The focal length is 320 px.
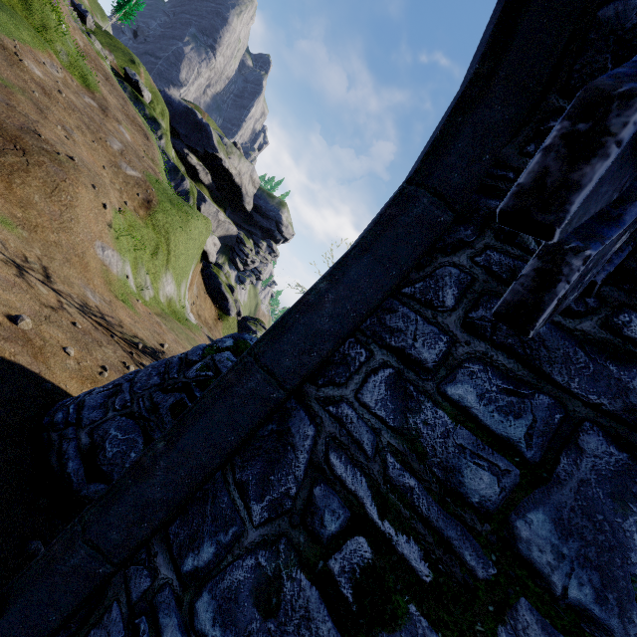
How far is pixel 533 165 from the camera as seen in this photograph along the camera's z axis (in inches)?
29.3

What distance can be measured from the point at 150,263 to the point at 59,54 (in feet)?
60.0

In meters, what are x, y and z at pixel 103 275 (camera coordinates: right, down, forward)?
(-8.69, -1.75, 12.84)

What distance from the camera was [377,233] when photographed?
6.41 ft

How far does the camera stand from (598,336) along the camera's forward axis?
1.39 meters

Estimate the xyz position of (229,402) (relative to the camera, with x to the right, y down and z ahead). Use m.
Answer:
(-0.51, 0.48, 1.83)

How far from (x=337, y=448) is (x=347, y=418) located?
160 mm

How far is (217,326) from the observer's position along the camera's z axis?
3897cm

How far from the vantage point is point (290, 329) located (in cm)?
189

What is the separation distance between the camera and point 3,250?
310 inches

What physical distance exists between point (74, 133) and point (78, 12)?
46.2 m

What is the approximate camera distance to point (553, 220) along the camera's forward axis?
2.29 feet

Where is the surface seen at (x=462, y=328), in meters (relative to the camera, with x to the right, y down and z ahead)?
(0.77, 0.06, 1.70)

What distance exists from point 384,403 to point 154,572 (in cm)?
156

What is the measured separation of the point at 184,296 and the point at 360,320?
28.1 metres

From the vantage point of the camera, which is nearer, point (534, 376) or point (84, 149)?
point (534, 376)

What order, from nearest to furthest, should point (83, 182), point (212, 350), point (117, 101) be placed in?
point (212, 350)
point (83, 182)
point (117, 101)

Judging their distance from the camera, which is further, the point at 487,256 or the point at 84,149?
the point at 84,149

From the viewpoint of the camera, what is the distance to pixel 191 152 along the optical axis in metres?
61.8

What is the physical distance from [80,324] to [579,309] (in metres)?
9.87

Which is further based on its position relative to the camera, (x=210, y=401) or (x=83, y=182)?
(x=83, y=182)

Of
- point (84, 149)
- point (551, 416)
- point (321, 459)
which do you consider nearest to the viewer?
point (551, 416)

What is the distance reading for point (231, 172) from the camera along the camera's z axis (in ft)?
225
